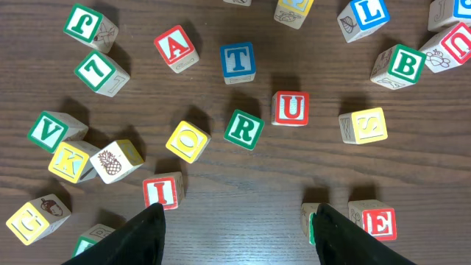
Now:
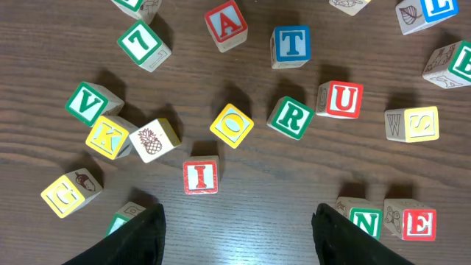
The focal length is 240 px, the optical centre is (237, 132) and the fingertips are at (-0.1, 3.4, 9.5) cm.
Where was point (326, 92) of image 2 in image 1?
[275, 102]
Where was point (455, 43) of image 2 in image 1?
[392, 47]
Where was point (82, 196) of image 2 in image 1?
[46, 222]
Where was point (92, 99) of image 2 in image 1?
[53, 127]
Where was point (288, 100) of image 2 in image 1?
[238, 113]
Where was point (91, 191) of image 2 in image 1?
[57, 216]
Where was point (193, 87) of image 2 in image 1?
[152, 108]
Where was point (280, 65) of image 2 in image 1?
[231, 80]
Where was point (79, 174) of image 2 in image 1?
[45, 200]
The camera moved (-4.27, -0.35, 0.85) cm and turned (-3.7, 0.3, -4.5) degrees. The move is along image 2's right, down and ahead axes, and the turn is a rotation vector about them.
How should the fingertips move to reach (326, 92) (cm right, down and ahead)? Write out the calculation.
Same point in image 1: (275, 102)
Lens distortion: small
Corrected for the turn = (275, 102) rotated by (3.7, -0.3, 4.5) degrees = (277, 89)
Shift in x = 277 - 326 = -49 px
Pixels from centre = 277 - 237 = 40 px
Depth = (focal length × move right - pixels from centre × move ahead) / shift = (240 × (-4.27) - 40 × 0.85) / (-49) = (-1024.8 - 34) / (-49) = -1058.8 / (-49) = 21.6 cm
Right of the camera = (x - centre x) × depth / focal length = (326 - 237) × 21.6 / 240 = 8.0 cm
Down from the camera = (y - centre y) × depth / focal length = (92 - 132) × 21.6 / 240 = -3.6 cm
Offset = (right, down, depth) - fingertips = (8.0, -3.6, 21.6) - (-0.1, 3.4, 9.5) = (8.1, -7.0, 12.1) cm
Between the fingers? no
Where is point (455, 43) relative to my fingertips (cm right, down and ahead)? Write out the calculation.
Same point in image 1: (392, 47)
Lens distortion: small
Corrected for the turn = (392, 47) rotated by (3.7, -0.3, 4.5) degrees = (401, 42)
Shift in x = 401 - 455 = -54 px
Pixels from centre = 401 - 237 = 164 px
Depth = (focal length × move right - pixels from centre × move ahead) / shift = (240 × (-4.27) - 164 × 0.85) / (-54) = (-1024.8 - 139.4) / (-54) = -1164.2 / (-54) = 21.6 cm
Right of the camera ≈ 20.0 cm
Down from the camera ≈ -8.1 cm
Offset = (right, down, depth) - fingertips = (20.0, -8.1, 21.6) - (-0.1, 3.4, 9.5) = (20.1, -11.5, 12.1) cm
Between the fingers? no
